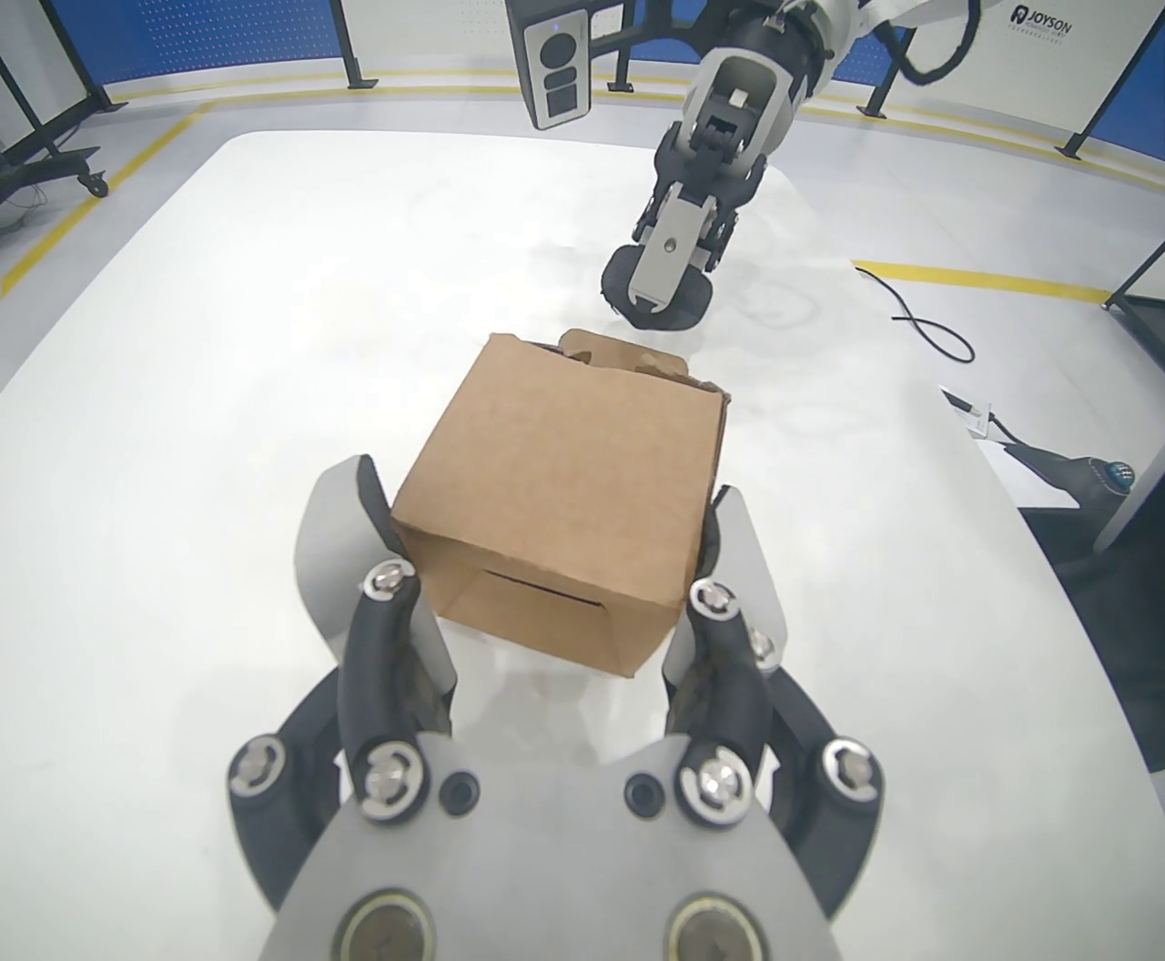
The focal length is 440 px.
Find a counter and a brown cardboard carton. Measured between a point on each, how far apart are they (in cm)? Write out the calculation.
Counter: at (180, 362), depth ≈ 25.0 cm
Brown cardboard carton: at (561, 511), depth ≈ 11.5 cm
Difference across the image ≈ 24.1 cm
Depth difference = 25.0 - 11.5 = 13.5 cm
Total distance = √(difference across the image² + depth difference²) = √(24.1² + 13.5²) = 27.6 cm
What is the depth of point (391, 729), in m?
0.065
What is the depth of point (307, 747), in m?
0.075
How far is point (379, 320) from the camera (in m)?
0.279
